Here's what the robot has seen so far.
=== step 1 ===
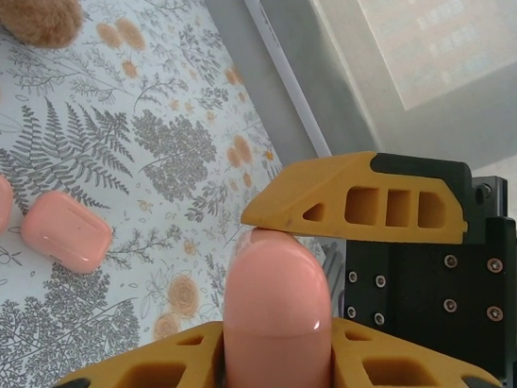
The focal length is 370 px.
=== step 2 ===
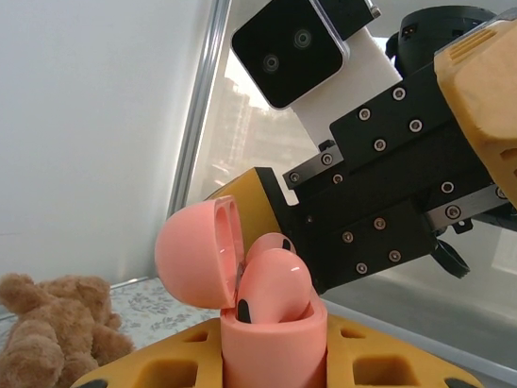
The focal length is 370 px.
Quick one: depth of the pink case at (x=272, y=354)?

6.2 cm

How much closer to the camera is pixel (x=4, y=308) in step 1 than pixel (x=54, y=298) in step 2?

31.1 cm

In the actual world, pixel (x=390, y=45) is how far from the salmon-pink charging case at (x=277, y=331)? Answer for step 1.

72.2 cm

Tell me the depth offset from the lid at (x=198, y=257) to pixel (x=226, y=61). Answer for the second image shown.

88.6 cm

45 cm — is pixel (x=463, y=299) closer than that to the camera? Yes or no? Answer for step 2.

no

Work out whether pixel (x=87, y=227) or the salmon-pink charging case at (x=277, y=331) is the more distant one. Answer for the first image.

pixel (x=87, y=227)

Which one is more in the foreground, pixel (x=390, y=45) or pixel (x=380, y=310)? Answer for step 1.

pixel (x=380, y=310)

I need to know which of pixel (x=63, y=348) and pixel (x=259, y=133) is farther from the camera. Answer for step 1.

pixel (x=259, y=133)

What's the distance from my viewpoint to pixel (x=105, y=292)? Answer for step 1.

28.4 cm

